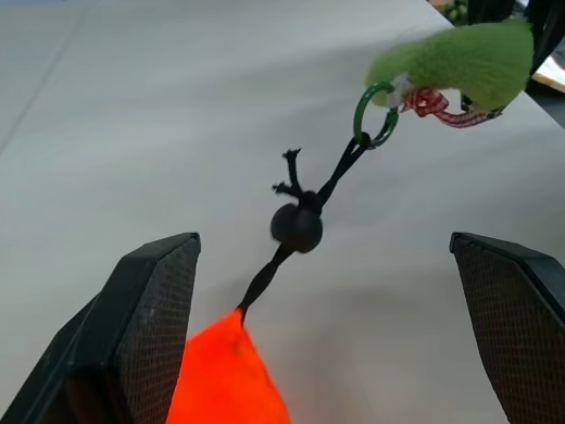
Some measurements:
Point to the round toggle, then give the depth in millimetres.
(297, 228), 150mm

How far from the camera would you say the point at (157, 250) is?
83mm

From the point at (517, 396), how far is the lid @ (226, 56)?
I don't see any lid in this image.

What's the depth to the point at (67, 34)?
488mm

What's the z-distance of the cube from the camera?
No cube in view, so I can't say.

